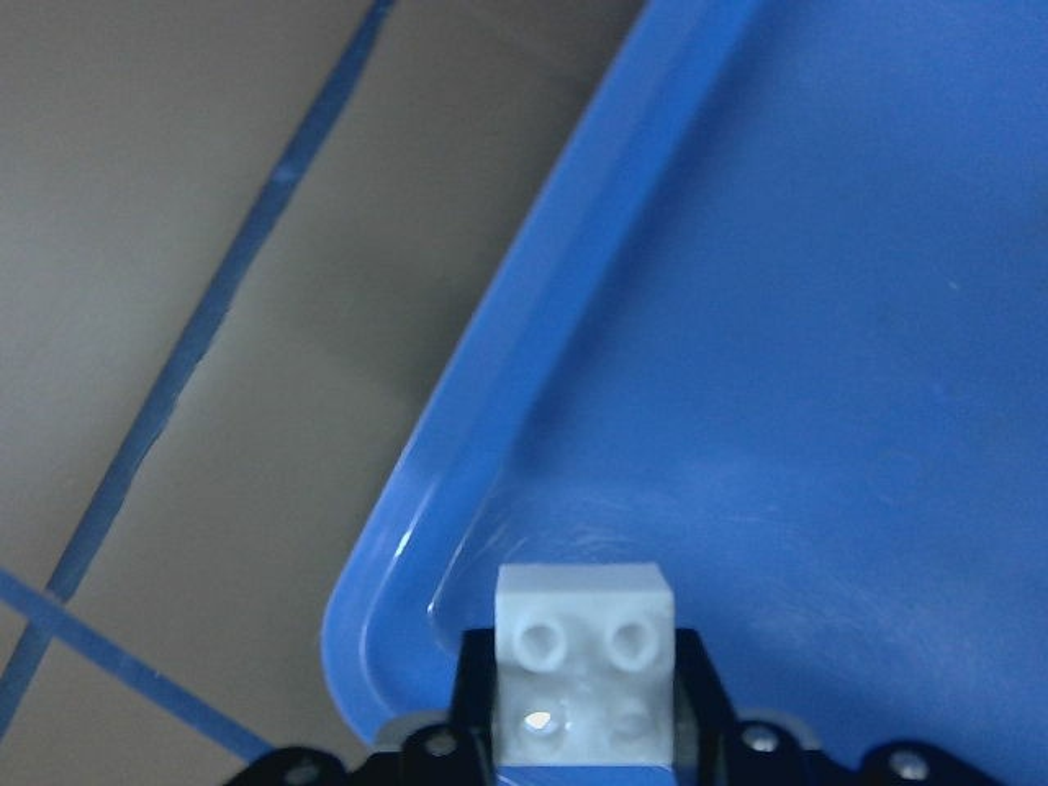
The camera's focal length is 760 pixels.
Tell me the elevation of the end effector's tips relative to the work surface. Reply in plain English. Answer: I'd estimate 0.084 m.
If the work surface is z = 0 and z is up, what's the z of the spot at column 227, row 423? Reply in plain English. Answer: Its height is 0.000 m.
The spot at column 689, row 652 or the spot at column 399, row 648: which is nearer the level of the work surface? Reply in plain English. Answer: It's the spot at column 399, row 648.
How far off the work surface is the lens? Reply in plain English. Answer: The camera is at 0.242 m.
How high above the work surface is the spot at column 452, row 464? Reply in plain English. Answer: Its height is 0.030 m.
